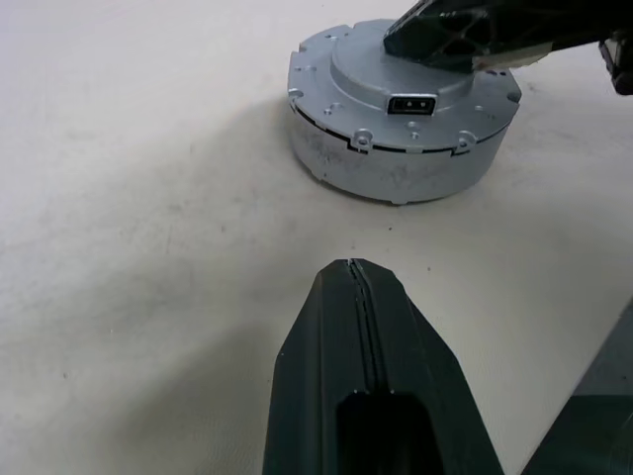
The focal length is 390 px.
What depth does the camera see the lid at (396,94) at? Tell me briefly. About 0.131 m.
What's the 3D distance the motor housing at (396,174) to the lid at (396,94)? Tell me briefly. Around 0.027 m, point to point.
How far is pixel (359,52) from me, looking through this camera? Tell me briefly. Maybe 0.148 m.
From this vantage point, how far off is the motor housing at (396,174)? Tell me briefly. About 0.137 m.
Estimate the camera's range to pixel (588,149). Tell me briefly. Depth: 0.171 m.
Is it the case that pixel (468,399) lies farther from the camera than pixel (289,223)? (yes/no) no
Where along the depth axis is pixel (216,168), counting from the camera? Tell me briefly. 0.163 m or so.
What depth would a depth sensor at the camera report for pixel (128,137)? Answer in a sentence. I'd say 0.175 m.
